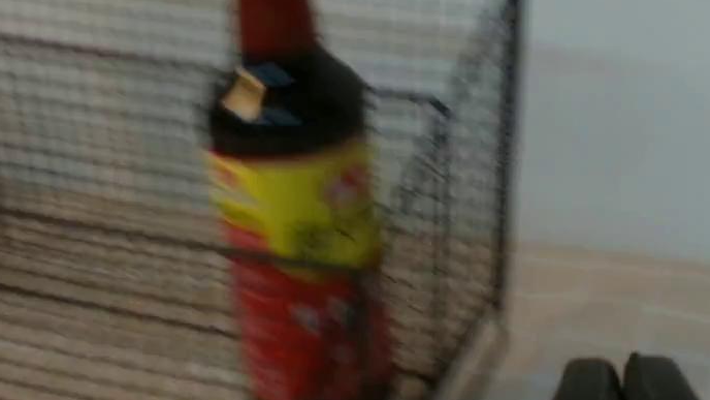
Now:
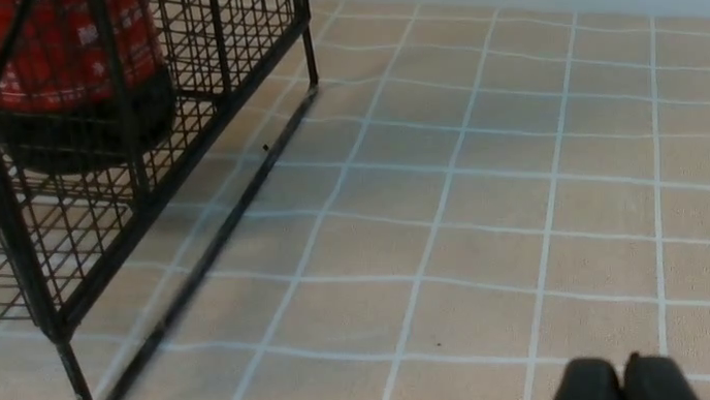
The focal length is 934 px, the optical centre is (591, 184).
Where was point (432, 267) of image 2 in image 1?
out of view
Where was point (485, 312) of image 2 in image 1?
out of view
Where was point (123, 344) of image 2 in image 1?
out of view
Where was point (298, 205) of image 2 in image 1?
out of view
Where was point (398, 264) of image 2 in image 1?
out of view
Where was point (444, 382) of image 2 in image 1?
out of view
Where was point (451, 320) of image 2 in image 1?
out of view
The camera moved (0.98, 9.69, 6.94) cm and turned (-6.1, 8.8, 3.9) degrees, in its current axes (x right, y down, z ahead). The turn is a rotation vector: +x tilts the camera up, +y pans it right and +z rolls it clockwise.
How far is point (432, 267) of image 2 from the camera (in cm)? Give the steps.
Same point in image 1: out of view, so can't triangulate
Depth by eye: about 40.2 cm
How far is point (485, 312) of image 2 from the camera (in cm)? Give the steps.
Same point in image 1: out of view, so can't triangulate
Depth by eye: about 38.2 cm
